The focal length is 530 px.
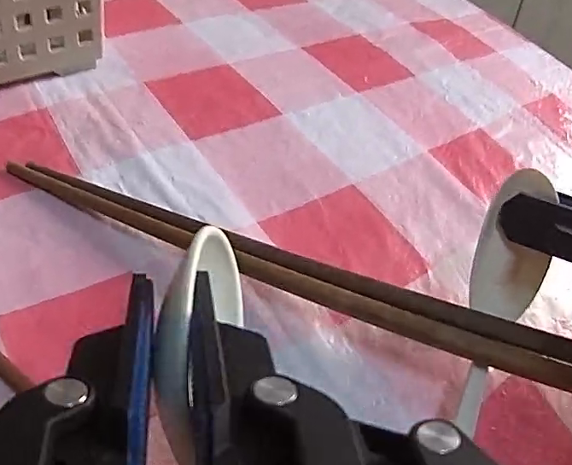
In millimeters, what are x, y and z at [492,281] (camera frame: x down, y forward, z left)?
(21, 196, -81)

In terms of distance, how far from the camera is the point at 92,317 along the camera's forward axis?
0.178 m

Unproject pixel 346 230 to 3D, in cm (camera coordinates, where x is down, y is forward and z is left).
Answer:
(0.0, 23.0, -2.6)

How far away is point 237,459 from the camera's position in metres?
0.071

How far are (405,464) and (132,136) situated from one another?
0.211 m

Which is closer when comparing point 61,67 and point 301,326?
point 301,326

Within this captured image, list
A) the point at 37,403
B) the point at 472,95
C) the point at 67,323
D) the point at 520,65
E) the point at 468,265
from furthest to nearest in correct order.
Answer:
1. the point at 520,65
2. the point at 472,95
3. the point at 468,265
4. the point at 67,323
5. the point at 37,403

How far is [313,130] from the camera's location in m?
0.273

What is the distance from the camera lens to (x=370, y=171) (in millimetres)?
259

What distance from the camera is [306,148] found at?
0.861ft

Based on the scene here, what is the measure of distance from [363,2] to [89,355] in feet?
1.288

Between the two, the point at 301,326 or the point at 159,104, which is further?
the point at 159,104

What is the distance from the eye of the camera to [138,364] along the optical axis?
85mm

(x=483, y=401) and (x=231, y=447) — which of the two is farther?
(x=483, y=401)

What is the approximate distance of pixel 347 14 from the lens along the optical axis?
1.252 feet

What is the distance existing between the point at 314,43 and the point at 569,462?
0.288 meters

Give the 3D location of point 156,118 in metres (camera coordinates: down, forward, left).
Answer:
(-0.058, 0.257, 0.065)

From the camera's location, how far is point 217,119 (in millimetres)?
266

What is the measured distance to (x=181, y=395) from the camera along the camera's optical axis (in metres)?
0.101

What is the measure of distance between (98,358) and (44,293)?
4.26 inches

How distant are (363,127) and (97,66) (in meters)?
0.156

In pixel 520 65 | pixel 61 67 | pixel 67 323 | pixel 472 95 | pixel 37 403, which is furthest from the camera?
pixel 520 65

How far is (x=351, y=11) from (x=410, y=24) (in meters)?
0.049
